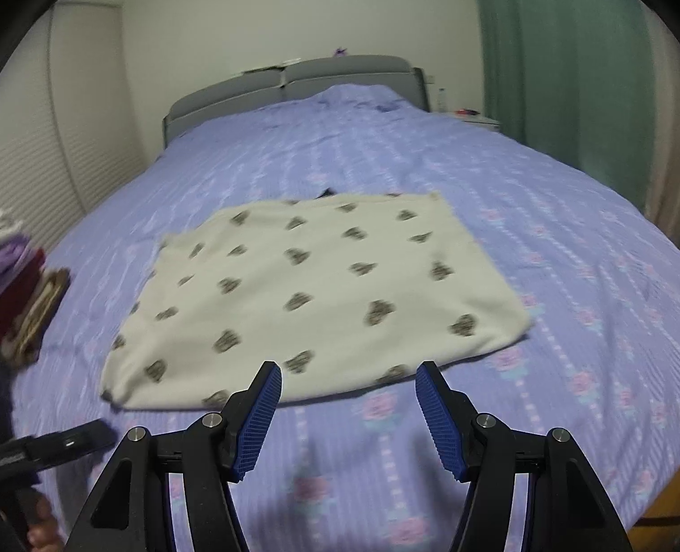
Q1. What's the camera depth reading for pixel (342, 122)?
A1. ~86.1 cm

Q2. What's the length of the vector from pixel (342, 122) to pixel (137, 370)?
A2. ~94.0 cm

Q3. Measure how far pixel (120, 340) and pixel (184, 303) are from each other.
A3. ~7.6 cm

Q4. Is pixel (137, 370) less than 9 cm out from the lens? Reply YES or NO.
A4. NO

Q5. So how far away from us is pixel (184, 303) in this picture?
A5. ~21.4 cm

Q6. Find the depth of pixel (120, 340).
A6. ~18.7 cm

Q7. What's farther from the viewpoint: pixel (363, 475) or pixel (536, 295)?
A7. pixel (536, 295)

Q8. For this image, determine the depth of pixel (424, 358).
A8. ~17.5 cm

